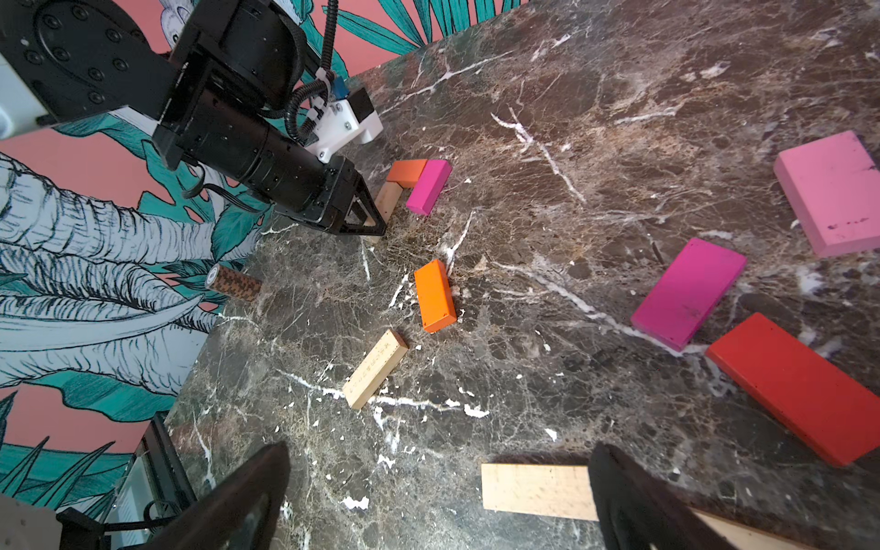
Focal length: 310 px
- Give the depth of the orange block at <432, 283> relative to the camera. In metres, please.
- 0.293 m
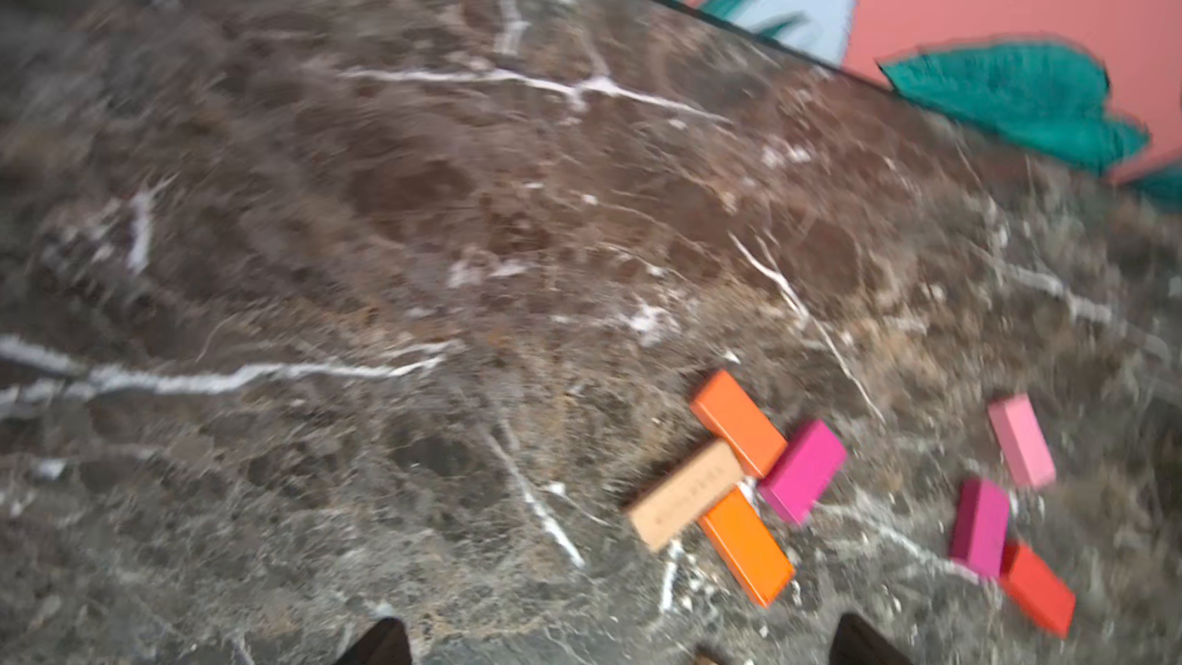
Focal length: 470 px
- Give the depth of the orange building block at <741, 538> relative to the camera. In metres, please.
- 0.279 m
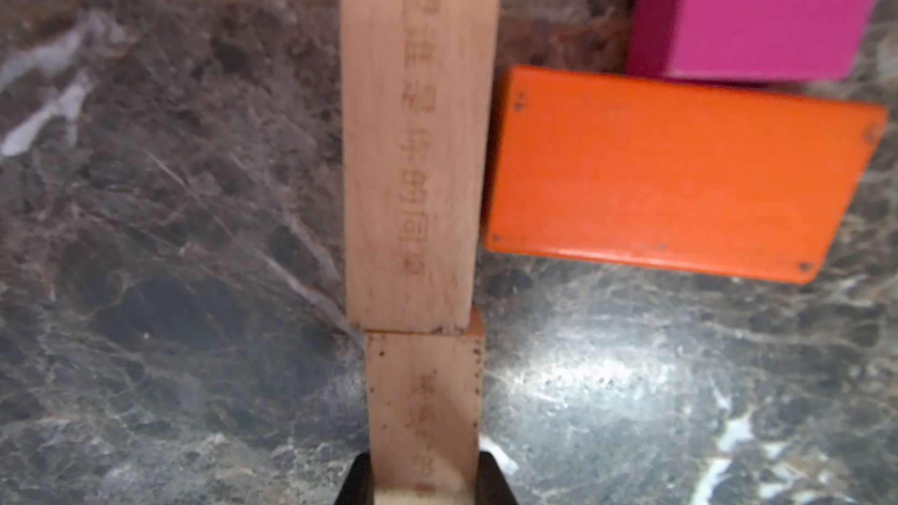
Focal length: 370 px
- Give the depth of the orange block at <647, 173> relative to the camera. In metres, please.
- 0.062 m
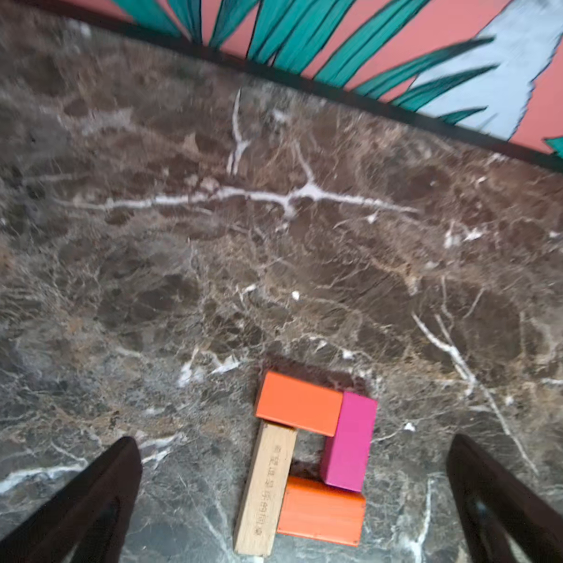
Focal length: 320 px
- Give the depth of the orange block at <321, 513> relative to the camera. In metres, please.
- 0.217 m
